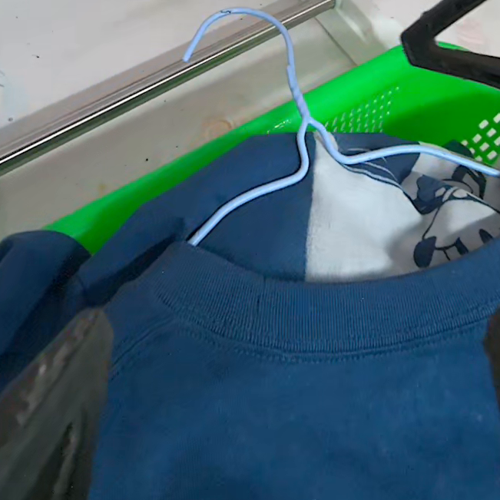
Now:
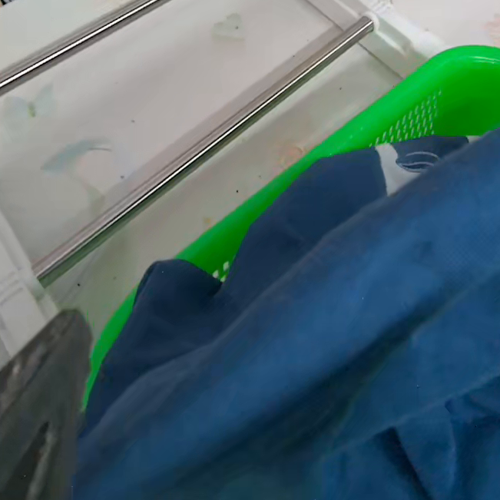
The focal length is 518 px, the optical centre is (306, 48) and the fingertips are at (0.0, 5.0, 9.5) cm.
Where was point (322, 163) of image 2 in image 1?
[247, 144]
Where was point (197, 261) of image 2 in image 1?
[76, 235]
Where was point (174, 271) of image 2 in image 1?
[43, 244]
